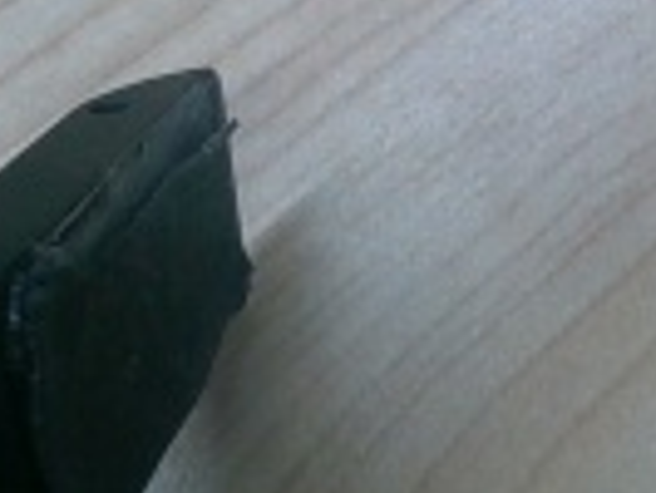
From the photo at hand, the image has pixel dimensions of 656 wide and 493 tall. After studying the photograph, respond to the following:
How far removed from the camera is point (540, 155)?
111 mm

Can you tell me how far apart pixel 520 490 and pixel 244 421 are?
27 mm

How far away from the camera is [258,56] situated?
4.81 inches

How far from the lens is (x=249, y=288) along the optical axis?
0.368ft

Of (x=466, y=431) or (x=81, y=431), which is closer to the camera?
(x=81, y=431)

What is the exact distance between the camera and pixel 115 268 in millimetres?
80

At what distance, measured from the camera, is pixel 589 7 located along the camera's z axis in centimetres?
11.6

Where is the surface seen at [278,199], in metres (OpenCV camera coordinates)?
(-0.005, -0.005, 0.116)

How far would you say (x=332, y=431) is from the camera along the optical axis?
10.7 cm

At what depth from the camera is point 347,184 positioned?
11.5 centimetres

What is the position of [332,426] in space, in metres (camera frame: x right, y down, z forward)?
(0.001, 0.017, 0.107)

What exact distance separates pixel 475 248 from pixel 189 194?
0.032 m

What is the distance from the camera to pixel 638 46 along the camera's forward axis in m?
0.113

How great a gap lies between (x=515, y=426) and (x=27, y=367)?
49 mm

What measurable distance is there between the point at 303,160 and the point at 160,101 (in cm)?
2.6

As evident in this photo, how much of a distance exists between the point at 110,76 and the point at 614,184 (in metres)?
0.057

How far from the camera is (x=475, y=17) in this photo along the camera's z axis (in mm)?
119

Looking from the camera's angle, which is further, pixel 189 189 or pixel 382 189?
pixel 382 189

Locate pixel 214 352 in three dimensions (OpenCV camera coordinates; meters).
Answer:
(-0.009, 0.009, 0.101)
